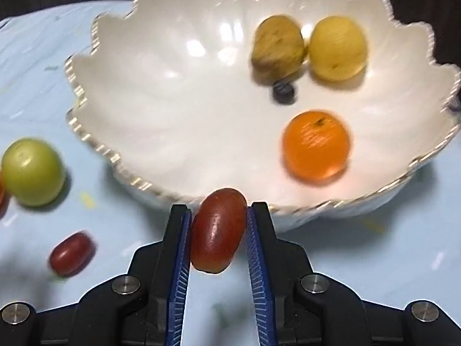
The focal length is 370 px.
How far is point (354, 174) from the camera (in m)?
0.233
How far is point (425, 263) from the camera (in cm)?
18.7
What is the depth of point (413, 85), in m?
0.257
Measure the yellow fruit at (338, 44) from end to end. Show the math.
Physical size ≈ 5.9 cm
Opposite edges: (338, 15), (338, 85)
Size in pixels = 85 - 15 = 70 px
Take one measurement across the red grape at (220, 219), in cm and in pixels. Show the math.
Physical size ≈ 2.9 cm
Opposite edges: (203, 271), (232, 188)
Size in pixels = sqrt((232 - 203)^2 + (271 - 188)^2) = 88 px
